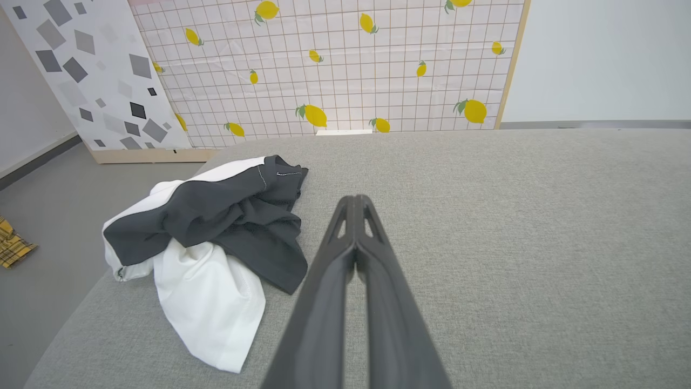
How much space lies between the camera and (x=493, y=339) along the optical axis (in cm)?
20.3

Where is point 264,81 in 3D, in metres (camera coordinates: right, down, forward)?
(-0.296, -0.368, 0.944)

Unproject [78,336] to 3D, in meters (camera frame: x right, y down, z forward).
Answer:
(-0.265, 0.151, 0.241)

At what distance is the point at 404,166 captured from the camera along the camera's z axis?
1.273 ft

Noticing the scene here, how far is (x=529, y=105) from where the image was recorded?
3.488 ft

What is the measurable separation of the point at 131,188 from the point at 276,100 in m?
0.71

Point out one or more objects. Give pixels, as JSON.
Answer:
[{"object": "yellow plaid cloth", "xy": [14, 246]}]

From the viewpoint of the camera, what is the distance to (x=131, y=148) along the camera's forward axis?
45.65 inches

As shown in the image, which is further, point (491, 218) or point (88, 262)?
point (88, 262)

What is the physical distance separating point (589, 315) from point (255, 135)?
1.08 metres

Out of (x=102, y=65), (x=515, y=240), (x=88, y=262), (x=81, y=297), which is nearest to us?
(x=515, y=240)

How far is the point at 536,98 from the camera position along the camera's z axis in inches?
41.02

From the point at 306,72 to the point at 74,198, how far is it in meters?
1.11

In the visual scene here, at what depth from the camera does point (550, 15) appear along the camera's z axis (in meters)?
0.86

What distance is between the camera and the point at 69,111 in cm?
106.5

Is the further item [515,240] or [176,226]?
[515,240]

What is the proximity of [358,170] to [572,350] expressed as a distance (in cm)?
29.0

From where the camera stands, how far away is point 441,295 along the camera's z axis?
23.0 centimetres
